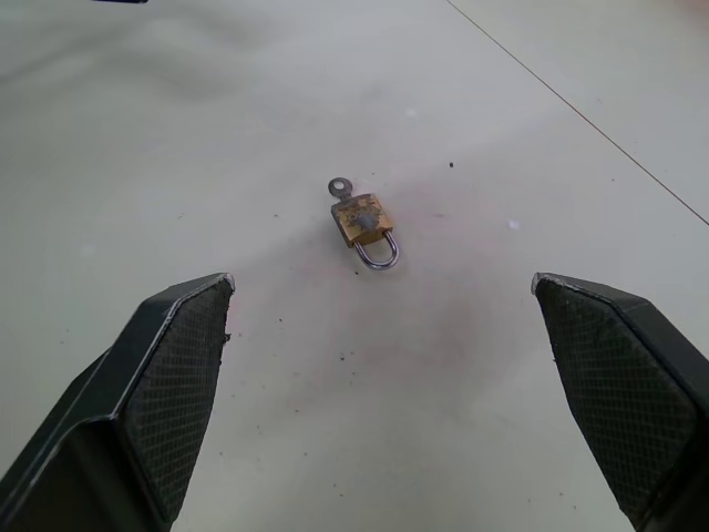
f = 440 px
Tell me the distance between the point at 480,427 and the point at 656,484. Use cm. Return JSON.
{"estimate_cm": 8.9}
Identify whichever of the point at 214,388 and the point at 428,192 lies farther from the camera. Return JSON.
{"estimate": "point at 428,192"}
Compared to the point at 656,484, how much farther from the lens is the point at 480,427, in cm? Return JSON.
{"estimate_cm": 8.6}
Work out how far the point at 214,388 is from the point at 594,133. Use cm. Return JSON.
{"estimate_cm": 27.2}
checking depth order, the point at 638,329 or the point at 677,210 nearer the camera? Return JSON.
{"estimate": "point at 638,329"}
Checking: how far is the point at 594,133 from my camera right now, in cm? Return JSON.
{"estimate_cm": 26.5}
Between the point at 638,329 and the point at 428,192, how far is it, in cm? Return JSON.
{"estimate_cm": 17.4}
